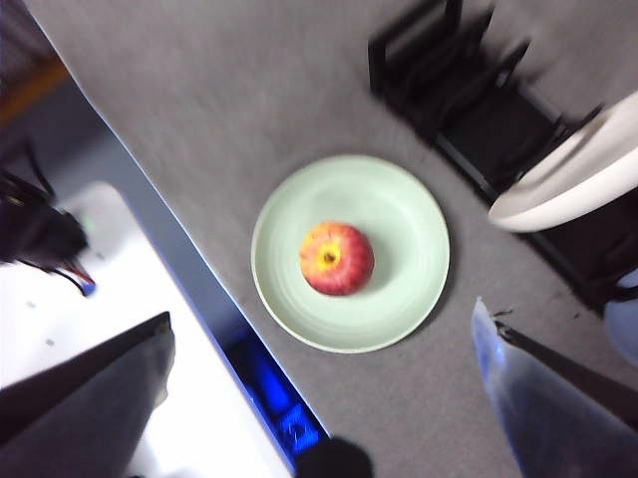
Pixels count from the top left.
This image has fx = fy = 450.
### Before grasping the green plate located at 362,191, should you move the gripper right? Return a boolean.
true

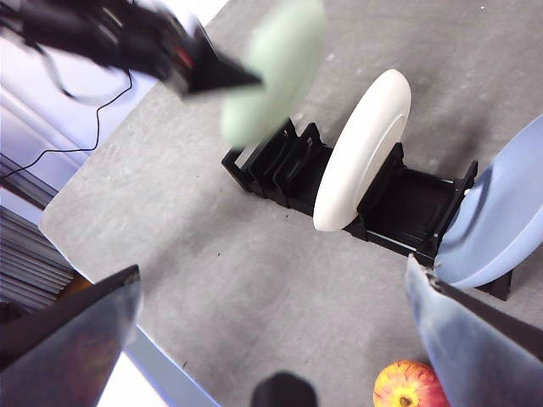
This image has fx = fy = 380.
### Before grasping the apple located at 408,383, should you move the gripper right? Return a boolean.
true

